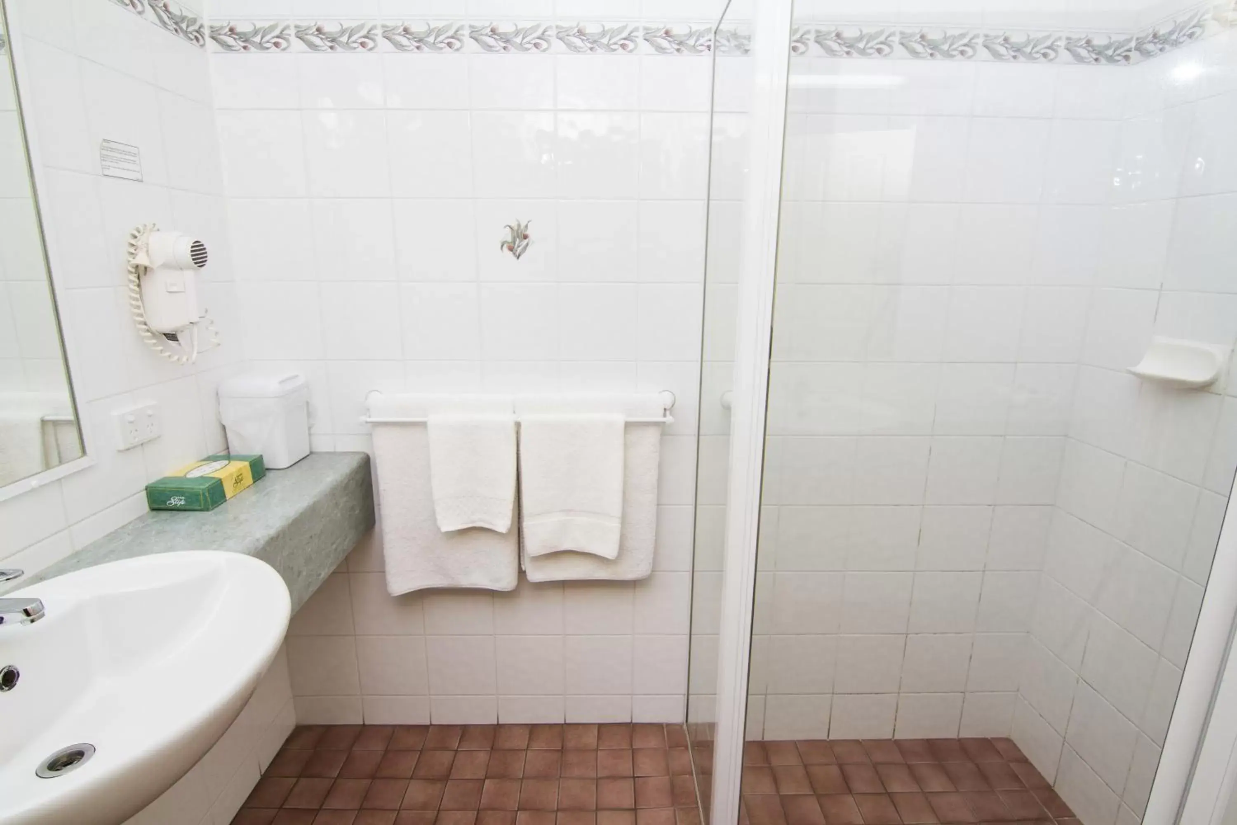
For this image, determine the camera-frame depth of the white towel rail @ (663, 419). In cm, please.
161.8 cm.
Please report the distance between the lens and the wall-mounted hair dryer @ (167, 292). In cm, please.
133.7 cm.
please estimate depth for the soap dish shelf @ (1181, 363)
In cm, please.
115.1 cm.
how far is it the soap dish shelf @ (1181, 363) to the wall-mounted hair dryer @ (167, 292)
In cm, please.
176.8 cm.
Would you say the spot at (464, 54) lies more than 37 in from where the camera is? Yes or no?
Yes.
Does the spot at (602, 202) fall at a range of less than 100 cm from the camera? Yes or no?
No.
